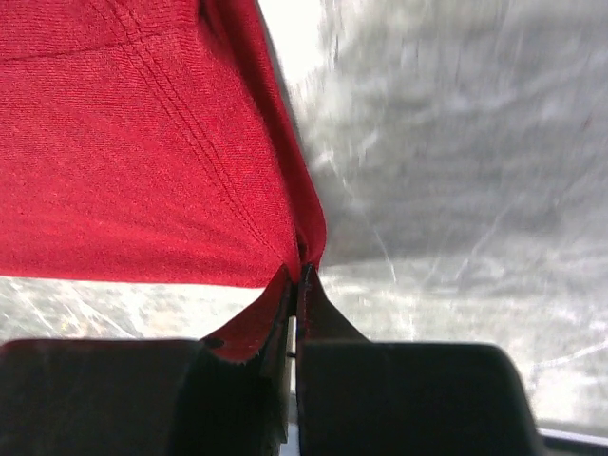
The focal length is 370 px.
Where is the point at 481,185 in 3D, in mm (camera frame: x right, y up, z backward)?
(48, 11, -106)

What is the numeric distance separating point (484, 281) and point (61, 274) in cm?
21.0

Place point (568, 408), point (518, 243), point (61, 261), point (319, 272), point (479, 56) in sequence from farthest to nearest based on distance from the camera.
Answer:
point (568, 408) → point (61, 261) → point (319, 272) → point (518, 243) → point (479, 56)

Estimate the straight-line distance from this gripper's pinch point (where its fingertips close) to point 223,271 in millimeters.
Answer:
38

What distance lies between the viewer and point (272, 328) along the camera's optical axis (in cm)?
8.4

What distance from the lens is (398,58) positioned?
3.22 inches

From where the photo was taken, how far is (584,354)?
0.574 feet

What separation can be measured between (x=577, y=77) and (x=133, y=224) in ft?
0.487

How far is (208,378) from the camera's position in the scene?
38 millimetres

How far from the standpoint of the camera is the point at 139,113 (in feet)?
0.341

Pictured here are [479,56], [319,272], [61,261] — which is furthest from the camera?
[61,261]

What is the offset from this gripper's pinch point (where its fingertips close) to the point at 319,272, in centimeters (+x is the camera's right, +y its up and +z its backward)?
(0.9, -0.1, -0.9)

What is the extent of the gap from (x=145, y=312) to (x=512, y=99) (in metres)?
0.227

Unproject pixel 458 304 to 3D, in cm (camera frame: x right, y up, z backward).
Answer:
(6.3, -3.4, -15.9)

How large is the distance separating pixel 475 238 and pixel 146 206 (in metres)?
0.117

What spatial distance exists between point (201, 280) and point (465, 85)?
5.48 inches

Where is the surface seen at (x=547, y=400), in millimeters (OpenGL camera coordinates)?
(148, -109, -231)

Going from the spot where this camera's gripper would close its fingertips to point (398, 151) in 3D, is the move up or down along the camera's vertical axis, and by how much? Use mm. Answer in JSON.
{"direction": "up", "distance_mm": 39}

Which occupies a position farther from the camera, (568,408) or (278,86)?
(568,408)

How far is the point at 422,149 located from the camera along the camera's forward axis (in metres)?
0.100

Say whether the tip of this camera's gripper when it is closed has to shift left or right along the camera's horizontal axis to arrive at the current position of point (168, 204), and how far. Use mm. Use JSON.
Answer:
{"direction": "left", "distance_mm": 46}

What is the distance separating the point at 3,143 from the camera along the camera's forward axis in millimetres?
124

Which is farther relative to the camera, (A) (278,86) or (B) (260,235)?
(B) (260,235)

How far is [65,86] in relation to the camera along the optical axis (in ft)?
0.330

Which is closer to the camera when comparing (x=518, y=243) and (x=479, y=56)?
(x=479, y=56)

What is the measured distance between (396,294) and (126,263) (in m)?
0.128

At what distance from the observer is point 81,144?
11.8cm
